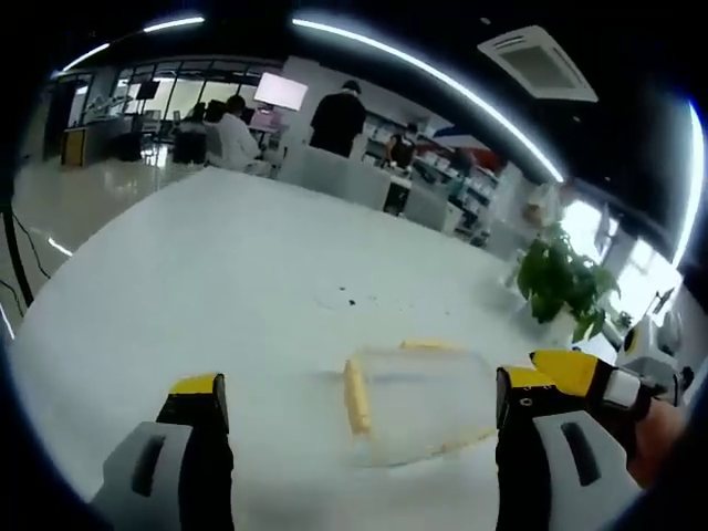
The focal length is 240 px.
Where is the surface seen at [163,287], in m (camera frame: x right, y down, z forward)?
(-0.258, 0.028, 0.222)

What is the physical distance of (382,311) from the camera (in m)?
0.369

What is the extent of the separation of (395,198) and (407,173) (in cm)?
142.4

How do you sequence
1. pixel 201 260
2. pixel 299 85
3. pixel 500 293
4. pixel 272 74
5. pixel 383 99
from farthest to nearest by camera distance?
1. pixel 383 99
2. pixel 299 85
3. pixel 272 74
4. pixel 500 293
5. pixel 201 260

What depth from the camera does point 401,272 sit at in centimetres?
51.5

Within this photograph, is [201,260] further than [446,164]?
No

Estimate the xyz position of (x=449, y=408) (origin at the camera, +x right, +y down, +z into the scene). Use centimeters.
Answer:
(11.0, 18.0, 23.9)

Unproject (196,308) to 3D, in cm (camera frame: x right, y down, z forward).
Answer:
(-19.8, 5.1, 22.7)

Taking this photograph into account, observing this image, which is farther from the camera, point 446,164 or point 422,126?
point 446,164

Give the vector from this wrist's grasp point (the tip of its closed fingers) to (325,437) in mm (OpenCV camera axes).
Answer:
(-30, 105, 44)

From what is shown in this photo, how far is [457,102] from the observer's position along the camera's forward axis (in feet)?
11.508

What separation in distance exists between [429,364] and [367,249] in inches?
12.68

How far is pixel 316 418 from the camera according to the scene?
7.22 inches

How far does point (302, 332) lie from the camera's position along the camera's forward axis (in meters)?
0.271

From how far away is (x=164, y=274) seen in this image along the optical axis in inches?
9.35

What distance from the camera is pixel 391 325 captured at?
344 mm

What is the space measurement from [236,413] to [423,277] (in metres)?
0.473

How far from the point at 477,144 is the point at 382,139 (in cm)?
236.7

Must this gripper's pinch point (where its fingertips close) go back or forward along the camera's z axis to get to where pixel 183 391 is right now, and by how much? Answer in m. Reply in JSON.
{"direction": "back", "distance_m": 0.053}

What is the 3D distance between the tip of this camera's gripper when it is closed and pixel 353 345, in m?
0.168

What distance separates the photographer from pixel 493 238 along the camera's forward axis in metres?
1.265

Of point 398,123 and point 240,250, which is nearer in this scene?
point 240,250

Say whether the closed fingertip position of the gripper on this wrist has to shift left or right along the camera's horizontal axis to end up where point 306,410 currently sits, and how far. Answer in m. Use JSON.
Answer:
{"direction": "left", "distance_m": 0.049}

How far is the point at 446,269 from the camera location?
0.647 m

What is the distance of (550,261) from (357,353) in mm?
534

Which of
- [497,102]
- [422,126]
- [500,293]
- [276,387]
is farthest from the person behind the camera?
[422,126]

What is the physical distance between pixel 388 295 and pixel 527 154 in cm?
576.2
